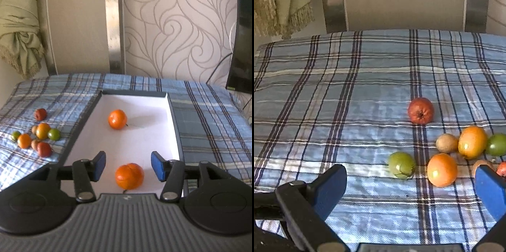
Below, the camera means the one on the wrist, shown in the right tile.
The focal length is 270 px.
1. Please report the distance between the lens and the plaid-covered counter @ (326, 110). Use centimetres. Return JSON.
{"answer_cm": 36.7}
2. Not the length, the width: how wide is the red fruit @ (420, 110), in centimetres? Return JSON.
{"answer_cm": 3.3}
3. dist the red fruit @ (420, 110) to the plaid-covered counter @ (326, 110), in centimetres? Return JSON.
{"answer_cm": 13.5}
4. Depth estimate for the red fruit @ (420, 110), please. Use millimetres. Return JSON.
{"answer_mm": 333}
